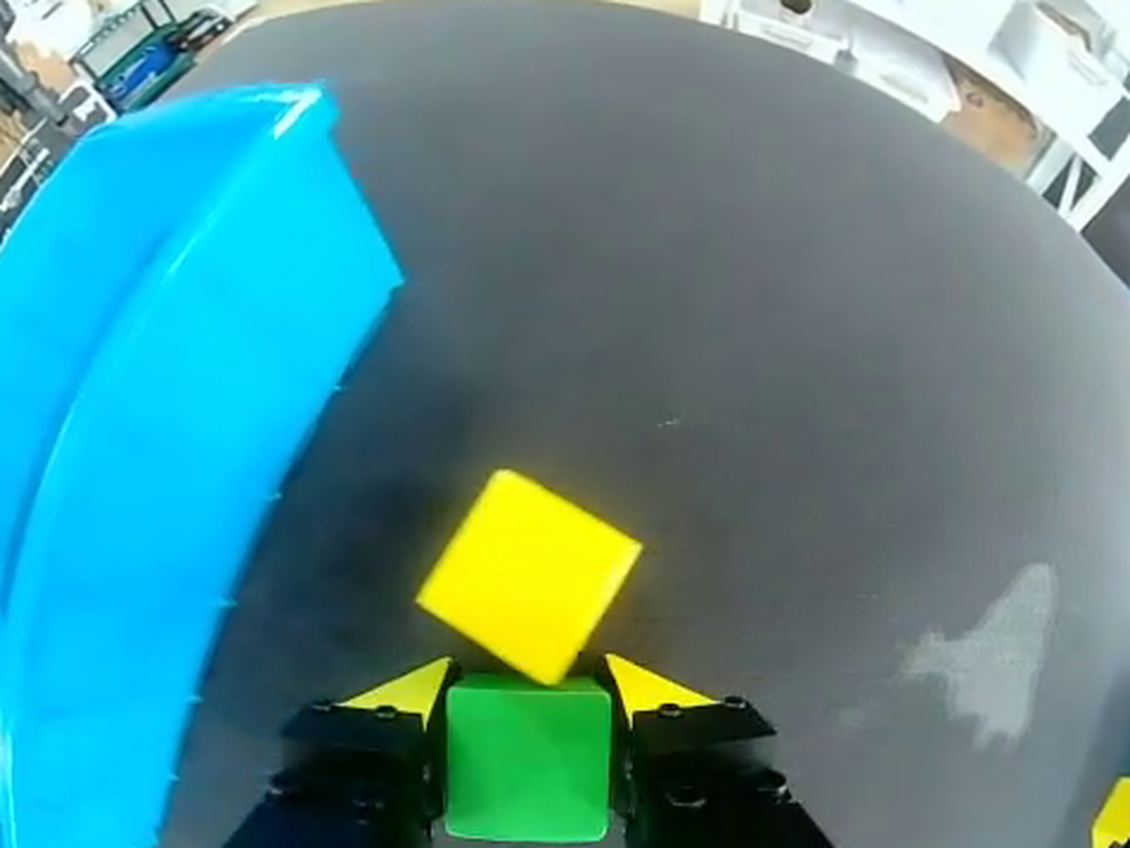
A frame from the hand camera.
the yellow cube at [531, 574] how wide
In meters, please. Number only.
Answer: 0.029
What's the camera depth reading for the yellow cube at [531, 574]? In meters, please. Number only.
Answer: 0.085
depth of the green cube at [527, 759]
In meters, please. Number only.
Answer: 0.086
